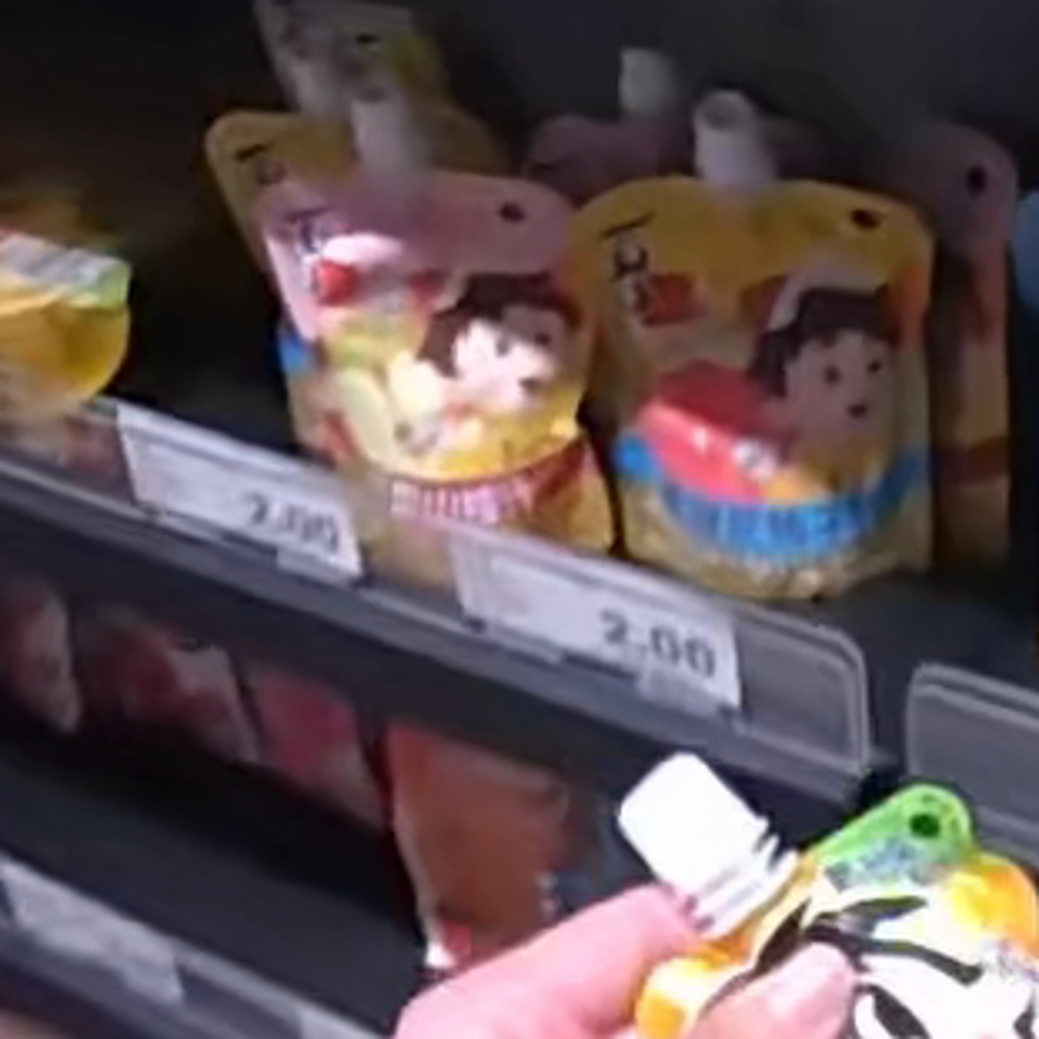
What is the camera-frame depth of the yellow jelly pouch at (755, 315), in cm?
57.4
